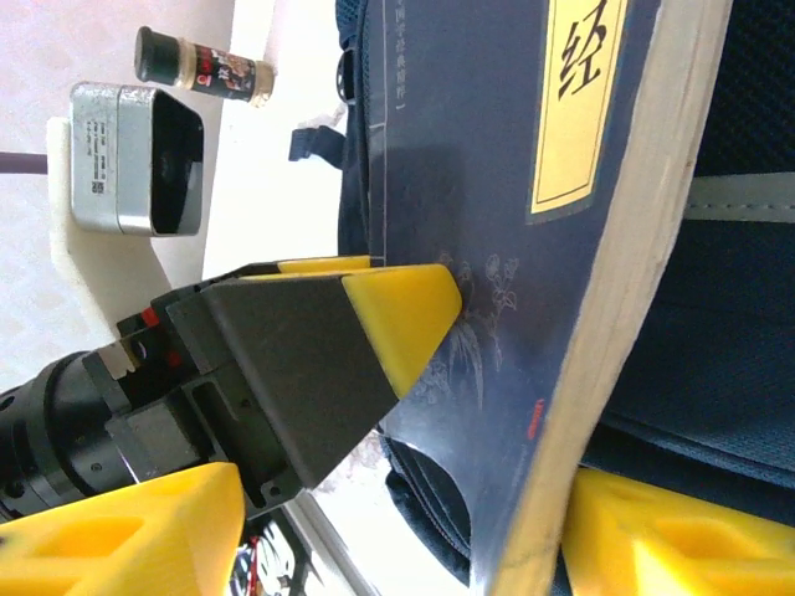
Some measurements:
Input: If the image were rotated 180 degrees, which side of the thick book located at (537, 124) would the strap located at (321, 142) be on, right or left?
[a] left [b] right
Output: [b]
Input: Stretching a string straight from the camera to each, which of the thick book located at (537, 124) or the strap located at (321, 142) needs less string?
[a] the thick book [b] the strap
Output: [a]
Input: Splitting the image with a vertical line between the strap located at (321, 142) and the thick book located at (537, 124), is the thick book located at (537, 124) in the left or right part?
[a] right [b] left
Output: [a]
